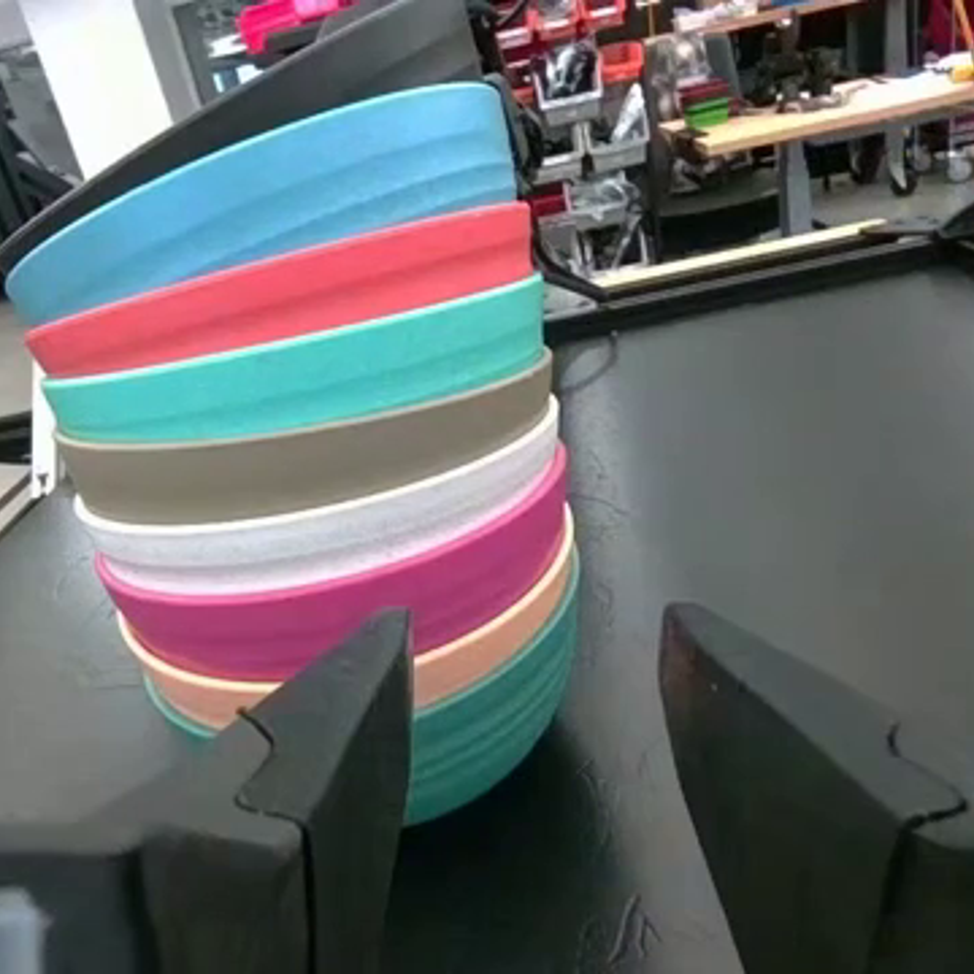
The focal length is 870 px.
Q1. Can you estimate how wide the light blue bowl at pixel (x=396, y=160) actually is? Measure in millimetres. Use a full sentence.
A1. The light blue bowl at pixel (x=396, y=160) measures 23 millimeters across.

Q2. Measure the light blue bowl at pixel (x=396, y=160) for me, longest side. Measure in millimetres. Use a full sentence.
A2. The object referred to as the light blue bowl at pixel (x=396, y=160) is roughly 119 millimeters long.

Q3. Camera-to-light blue bowl at pixel (x=396, y=160) range? Measure in millimetres. Use a full sentence.
A3. The light blue bowl at pixel (x=396, y=160) is at a depth of 191 millimeters.

Q4. Say the depth of the pink-red bowl at pixel (x=239, y=637). Measure in millimetres. Use a full sentence.
A4. The pink-red bowl at pixel (x=239, y=637) appears at a camera distance of 217 millimeters.

